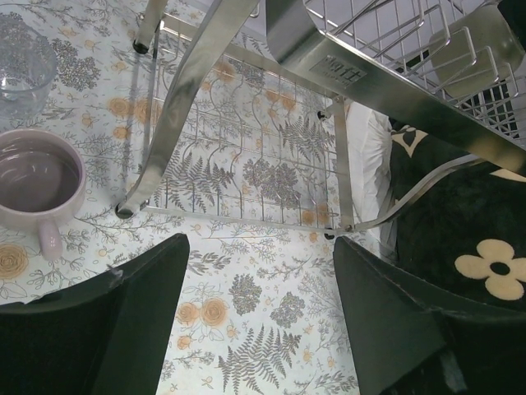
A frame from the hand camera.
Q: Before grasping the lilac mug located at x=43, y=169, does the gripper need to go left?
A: yep
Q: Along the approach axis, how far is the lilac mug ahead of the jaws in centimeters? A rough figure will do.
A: Approximately 19 cm.
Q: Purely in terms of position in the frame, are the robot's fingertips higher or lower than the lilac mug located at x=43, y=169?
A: Lower.
